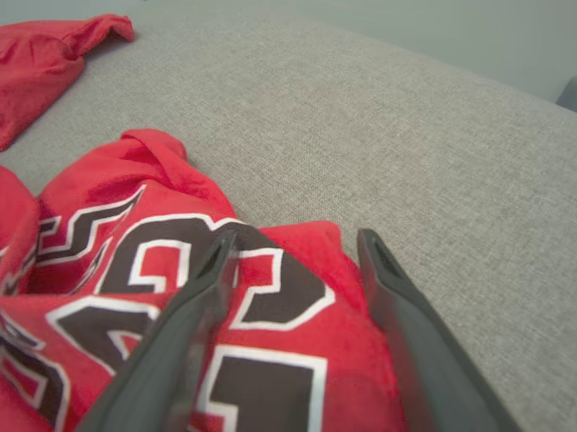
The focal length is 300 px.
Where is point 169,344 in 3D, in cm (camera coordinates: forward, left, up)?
(6.5, 2.6, -2.8)

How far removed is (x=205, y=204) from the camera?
0.383ft

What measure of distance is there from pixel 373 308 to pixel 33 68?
0.314 metres

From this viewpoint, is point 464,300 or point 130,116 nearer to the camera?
point 464,300

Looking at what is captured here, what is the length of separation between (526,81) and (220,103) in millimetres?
463

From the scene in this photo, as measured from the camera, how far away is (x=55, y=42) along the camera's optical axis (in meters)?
0.243

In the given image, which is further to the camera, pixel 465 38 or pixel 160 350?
pixel 465 38

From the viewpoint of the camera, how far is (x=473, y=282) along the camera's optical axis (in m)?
0.121

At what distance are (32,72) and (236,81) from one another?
170 mm

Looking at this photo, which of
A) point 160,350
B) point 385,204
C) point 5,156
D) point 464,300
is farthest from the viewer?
point 5,156

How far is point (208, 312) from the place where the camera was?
79mm

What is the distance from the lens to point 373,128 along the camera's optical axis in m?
0.180

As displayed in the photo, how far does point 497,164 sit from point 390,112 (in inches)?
2.67

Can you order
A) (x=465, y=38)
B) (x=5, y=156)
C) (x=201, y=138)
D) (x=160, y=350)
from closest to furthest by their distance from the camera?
1. (x=160, y=350)
2. (x=201, y=138)
3. (x=5, y=156)
4. (x=465, y=38)

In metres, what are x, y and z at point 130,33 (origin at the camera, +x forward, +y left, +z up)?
(0.288, 0.157, 0.182)

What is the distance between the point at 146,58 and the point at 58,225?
0.204 m

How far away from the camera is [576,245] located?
12.7cm

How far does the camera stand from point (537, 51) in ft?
1.283

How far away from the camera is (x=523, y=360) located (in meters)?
0.104

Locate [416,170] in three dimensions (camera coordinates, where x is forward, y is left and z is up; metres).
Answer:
(0.158, -0.068, 0.024)

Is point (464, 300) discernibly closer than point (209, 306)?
No

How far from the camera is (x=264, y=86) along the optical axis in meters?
0.216

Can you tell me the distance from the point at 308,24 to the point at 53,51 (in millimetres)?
224
